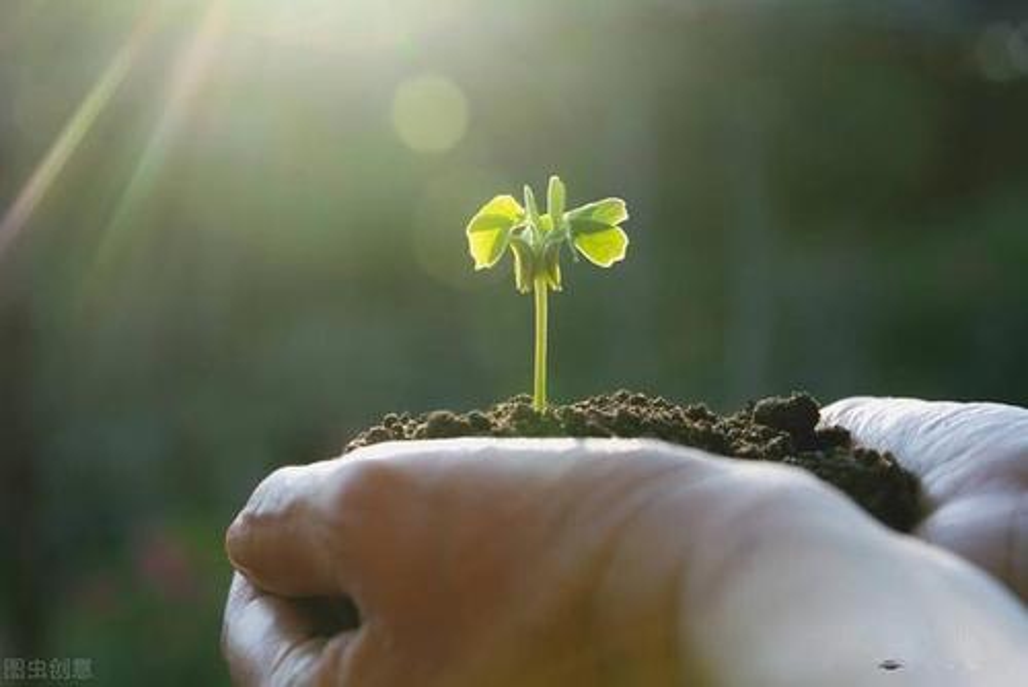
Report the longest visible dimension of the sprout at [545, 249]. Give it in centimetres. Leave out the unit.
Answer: 3.4
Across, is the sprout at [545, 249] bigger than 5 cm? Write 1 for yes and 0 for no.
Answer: 0
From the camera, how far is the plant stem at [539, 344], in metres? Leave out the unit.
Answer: 0.305
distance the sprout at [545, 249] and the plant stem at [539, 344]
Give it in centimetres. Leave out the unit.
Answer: 1.9
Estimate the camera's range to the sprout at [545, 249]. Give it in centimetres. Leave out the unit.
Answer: 29.2
